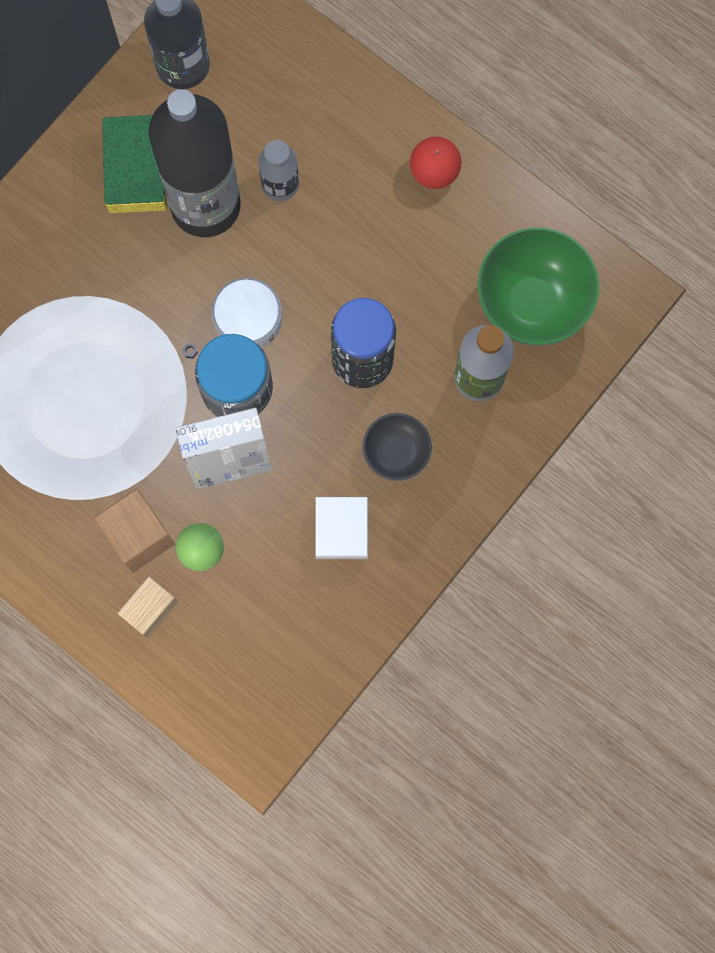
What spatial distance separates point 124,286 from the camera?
2110 millimetres

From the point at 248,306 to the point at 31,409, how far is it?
0.291 metres

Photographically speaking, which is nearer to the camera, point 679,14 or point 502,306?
point 502,306

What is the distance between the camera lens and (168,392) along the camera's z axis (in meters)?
2.070

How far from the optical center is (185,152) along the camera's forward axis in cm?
187.6

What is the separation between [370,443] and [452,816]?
0.971 m

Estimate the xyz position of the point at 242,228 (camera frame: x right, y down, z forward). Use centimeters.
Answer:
(-14.3, -30.8, 212.5)

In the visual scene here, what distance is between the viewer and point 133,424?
6.798ft

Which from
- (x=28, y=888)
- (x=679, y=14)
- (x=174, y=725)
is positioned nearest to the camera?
(x=174, y=725)

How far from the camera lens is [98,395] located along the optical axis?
6.821 ft

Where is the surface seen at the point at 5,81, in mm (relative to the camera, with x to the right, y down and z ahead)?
(-555, -622, 2698)

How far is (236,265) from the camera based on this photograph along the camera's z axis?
2115mm

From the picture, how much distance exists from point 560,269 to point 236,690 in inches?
25.41

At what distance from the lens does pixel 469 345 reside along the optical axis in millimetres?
1952

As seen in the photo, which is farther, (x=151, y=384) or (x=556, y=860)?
(x=556, y=860)

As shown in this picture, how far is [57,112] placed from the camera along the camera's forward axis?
9.652 ft

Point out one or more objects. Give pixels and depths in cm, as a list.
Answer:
- jar (363,342): 194.6 cm
- bottle (483,362): 194.6 cm

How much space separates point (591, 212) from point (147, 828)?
1303 mm
